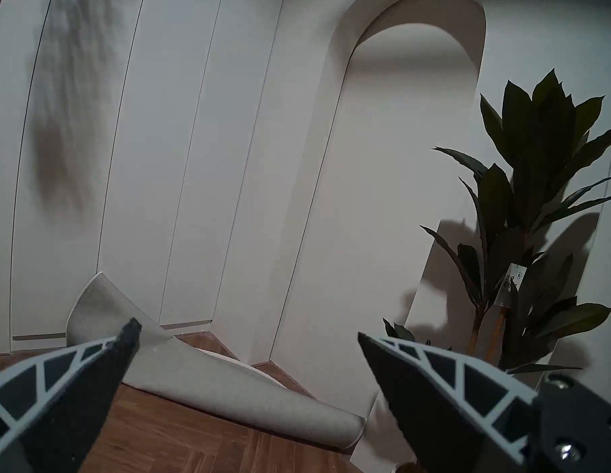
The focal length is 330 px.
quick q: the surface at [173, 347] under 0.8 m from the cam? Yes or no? No
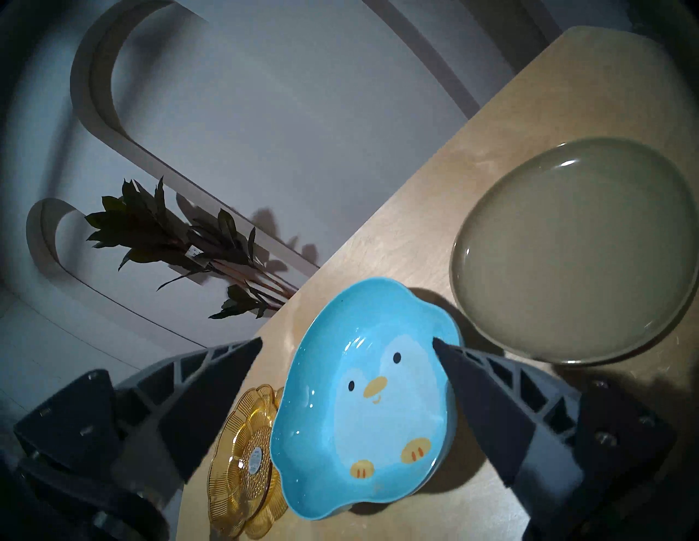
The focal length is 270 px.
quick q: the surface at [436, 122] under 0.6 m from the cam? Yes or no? No
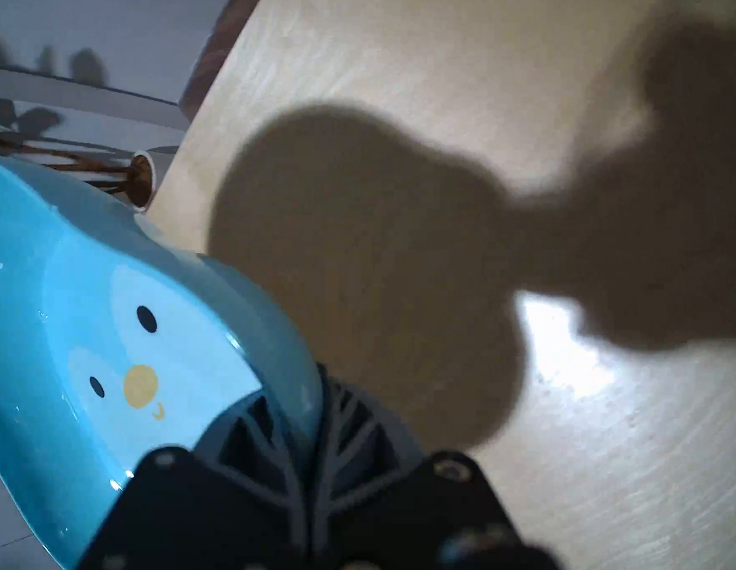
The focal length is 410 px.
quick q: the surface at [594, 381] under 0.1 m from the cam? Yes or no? No
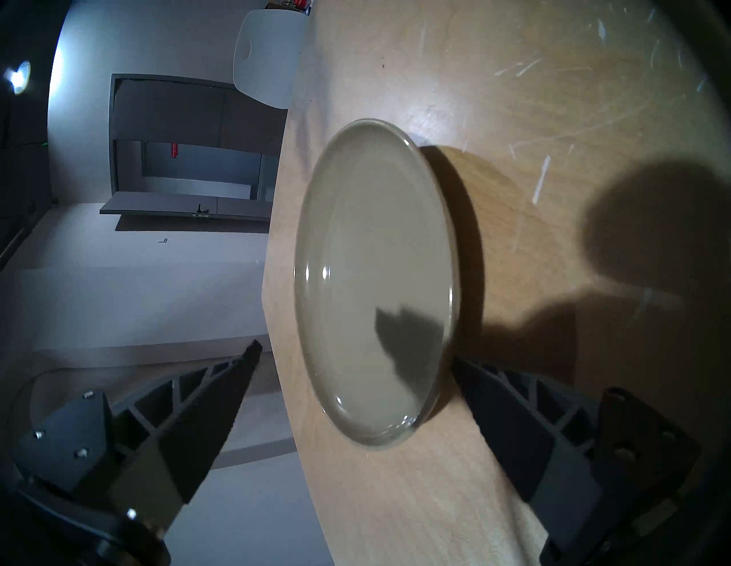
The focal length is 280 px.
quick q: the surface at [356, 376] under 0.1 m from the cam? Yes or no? No
